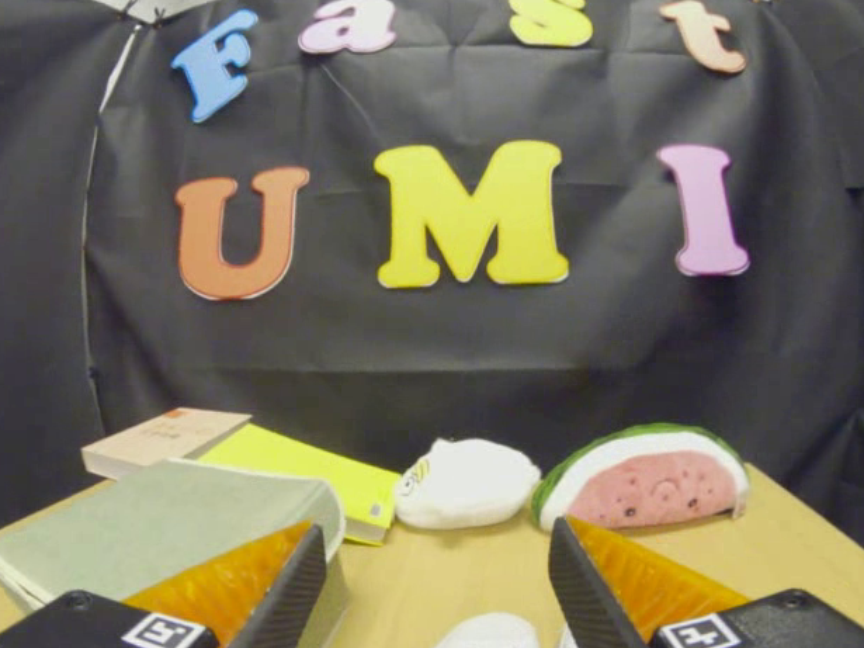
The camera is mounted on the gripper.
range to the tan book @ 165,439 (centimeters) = 52.9
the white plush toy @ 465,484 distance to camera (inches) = 20.7
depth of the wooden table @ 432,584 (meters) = 0.425
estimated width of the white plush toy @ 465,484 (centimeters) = 18.0
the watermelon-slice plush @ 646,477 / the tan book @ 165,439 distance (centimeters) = 63.5
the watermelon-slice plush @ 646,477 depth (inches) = 19.1
